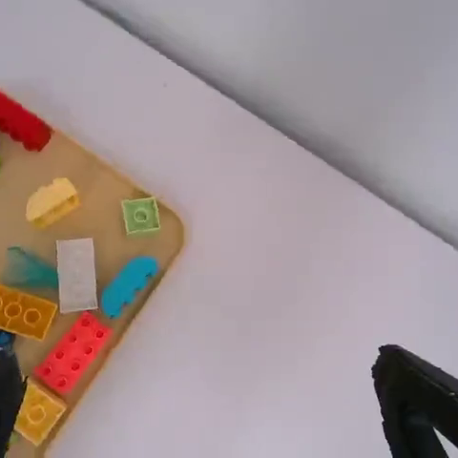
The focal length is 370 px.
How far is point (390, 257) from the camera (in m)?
0.423
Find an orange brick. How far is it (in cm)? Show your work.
Position in the image: (12, 309)
Edges: (6, 330), (19, 290)
Apparent size = sqrt((19 - 6)^2 + (330 - 290)^2) = 42 px
Physical size: about 3.4 cm
Distance from the camera = focal length * physical size / apparent size = 370 * 3.4 / 42 = 30.0 cm
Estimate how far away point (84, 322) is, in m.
0.326
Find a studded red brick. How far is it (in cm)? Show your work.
Position in the image: (74, 351)
Edges: (58, 341), (89, 367)
Apparent size = sqrt((89 - 58)^2 + (367 - 341)^2) = 40 px
Physical size: about 3.4 cm
Distance from the camera = focal length * physical size / apparent size = 370 * 3.4 / 40 = 31.4 cm
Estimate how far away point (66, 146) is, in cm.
37.3
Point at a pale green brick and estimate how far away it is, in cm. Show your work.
Position in the image: (139, 217)
Edges: (138, 198), (143, 233)
Apparent size = sqrt((143 - 138)^2 + (233 - 198)^2) = 35 px
Physical size: about 3.4 cm
Distance from the camera = focal length * physical size / apparent size = 370 * 3.4 / 35 = 35.9 cm
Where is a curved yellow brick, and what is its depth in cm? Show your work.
Position in the image: (52, 202)
Edges: (26, 218), (75, 187)
Apparent size = sqrt((75 - 26)^2 + (218 - 187)^2) = 58 px
Physical size: about 4.9 cm
Distance from the camera = focal length * physical size / apparent size = 370 * 4.9 / 58 = 31.3 cm
